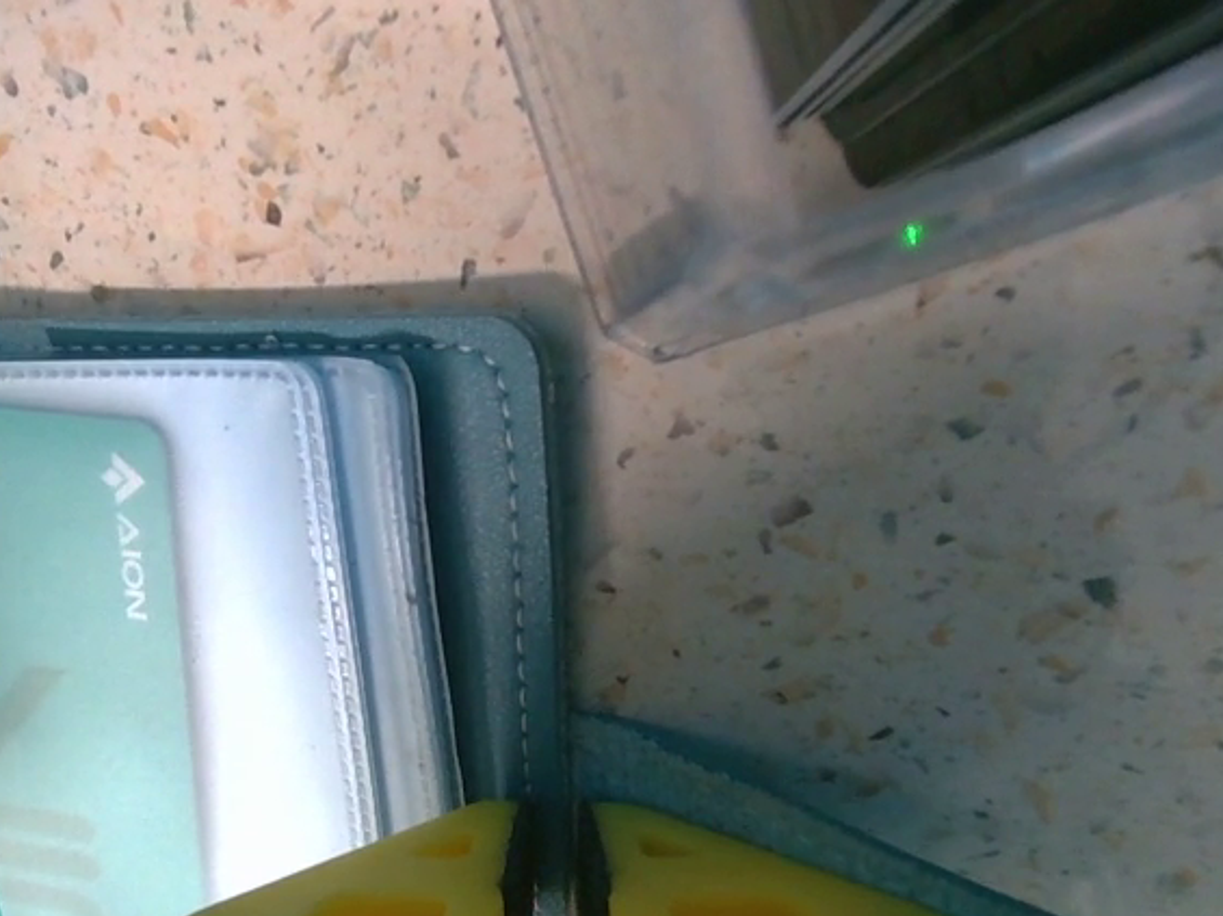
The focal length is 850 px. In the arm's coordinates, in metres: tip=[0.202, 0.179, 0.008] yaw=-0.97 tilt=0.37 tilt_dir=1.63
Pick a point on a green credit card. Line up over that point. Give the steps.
Green credit card: at (22, 845)
Where the gripper would land: (554, 843)
Offset right in the picture: about -0.067 m
Offset up in the picture: about -0.007 m
Picture right, in the arm's axes = (cos(yaw), sin(yaw)) = (cos(-0.97), sin(-0.97)) = (0.565, -0.825)
Picture up, in the arm's axes = (-sin(yaw), cos(yaw)) = (0.825, 0.565)
Move = offset right * picture right + offset up * picture up = -0.067 * (0.565, -0.825) + (-0.007) * (0.825, 0.565) = (-0.044, 0.051) m
Goal = tip + move = (0.202, 0.179) + (-0.044, 0.051) = (0.158, 0.230) m
Length of the move = sqrt((-0.044)^2 + 0.051^2) = 0.067 m
Lined up before moving (within 0.02 m)? 0.067 >= 0.02, so no
